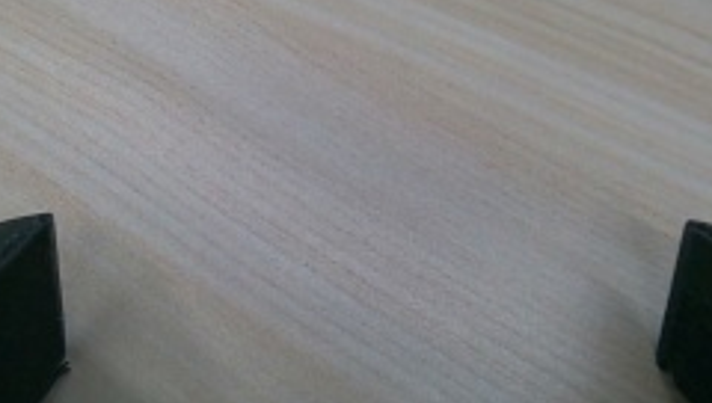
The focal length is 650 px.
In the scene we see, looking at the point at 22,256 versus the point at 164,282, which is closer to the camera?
the point at 22,256

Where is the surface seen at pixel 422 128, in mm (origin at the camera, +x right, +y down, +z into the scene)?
(12, -13, 119)

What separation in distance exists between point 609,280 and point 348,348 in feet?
0.14

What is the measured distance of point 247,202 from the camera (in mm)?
109

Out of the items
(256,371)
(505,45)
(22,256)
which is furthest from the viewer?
(505,45)

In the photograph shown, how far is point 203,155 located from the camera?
11.3 cm

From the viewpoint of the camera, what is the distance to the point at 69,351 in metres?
0.10

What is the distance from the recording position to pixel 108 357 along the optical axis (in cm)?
9.6

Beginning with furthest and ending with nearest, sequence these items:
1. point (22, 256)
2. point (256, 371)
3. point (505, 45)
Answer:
point (505, 45), point (256, 371), point (22, 256)

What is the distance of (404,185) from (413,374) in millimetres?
32

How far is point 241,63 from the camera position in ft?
0.40

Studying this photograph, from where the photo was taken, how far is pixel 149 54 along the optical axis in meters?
0.12

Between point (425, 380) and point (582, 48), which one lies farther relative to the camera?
point (582, 48)

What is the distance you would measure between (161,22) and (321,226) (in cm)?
5.5

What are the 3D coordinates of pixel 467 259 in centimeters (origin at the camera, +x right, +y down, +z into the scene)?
(1.8, 0.9, 10.8)

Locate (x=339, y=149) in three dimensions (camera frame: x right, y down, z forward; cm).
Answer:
(-0.3, -0.9, 11.5)

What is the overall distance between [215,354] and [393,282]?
30 millimetres

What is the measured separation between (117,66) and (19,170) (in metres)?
0.03

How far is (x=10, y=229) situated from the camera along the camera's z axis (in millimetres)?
75

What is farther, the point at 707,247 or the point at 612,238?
the point at 612,238

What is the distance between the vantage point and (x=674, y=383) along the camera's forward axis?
0.333ft

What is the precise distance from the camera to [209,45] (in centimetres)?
12.4

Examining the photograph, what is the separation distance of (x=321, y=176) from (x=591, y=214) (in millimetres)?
46
